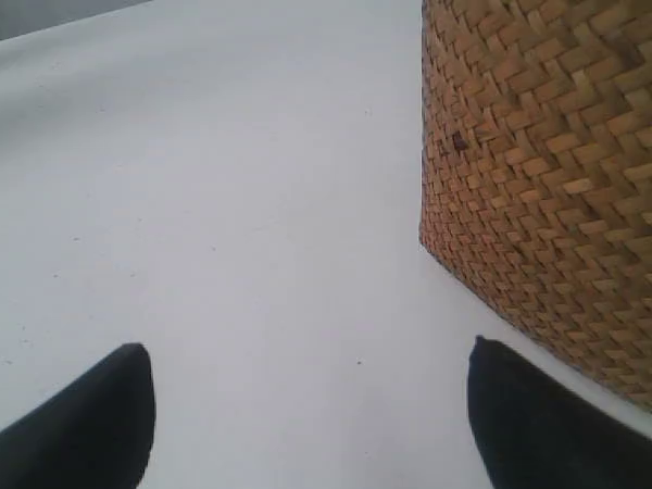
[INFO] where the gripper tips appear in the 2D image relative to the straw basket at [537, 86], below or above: below
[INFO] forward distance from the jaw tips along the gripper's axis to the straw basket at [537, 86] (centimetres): 6
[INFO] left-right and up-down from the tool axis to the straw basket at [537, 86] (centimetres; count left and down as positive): [-7, -6]
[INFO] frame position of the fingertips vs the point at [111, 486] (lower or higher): higher
